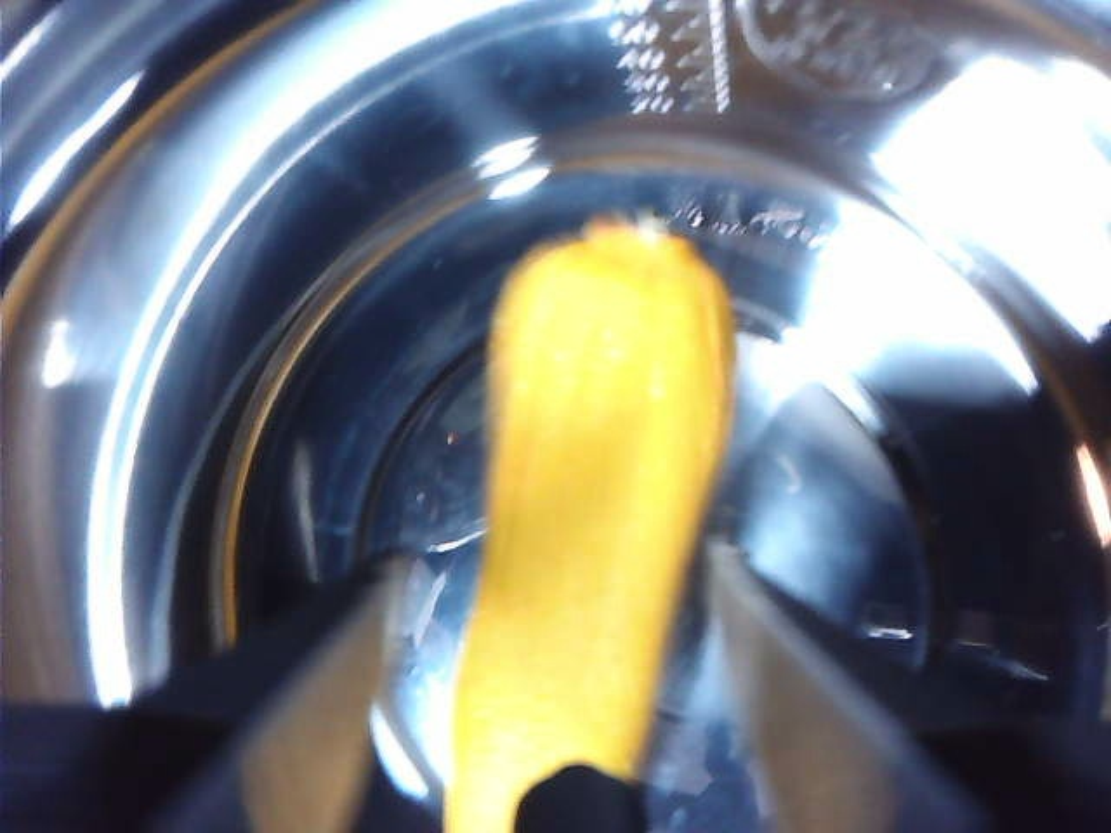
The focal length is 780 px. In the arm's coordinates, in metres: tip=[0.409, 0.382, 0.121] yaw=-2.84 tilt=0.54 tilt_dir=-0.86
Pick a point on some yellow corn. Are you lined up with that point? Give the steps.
Yellow corn: pixel (599, 504)
Spot straight below the gripper: (576, 601)
Offset right in the picture ≈ 0.004 m
Offset up in the picture ≈ 0.016 m
Picture right, in the arm's axes = (cos(yaw), sin(yaw)) = (cos(-2.84), sin(-2.84)) = (-0.955, -0.297)
Picture up, in the arm's axes = (-sin(yaw), cos(yaw)) = (0.297, -0.955)
Move = offset right * picture right + offset up * picture up = 0.004 * (-0.955, -0.297) + 0.016 * (0.297, -0.955) = (0.001, -0.016) m
Target = tip + move = (0.409, 0.382) + (0.001, -0.016) = (0.410, 0.366) m
Distance to move = sqrt(0.001^2 + (-0.016)^2) = 0.016 m
Lined up (within 0.02 m)? 0.016 < 0.02, so yes
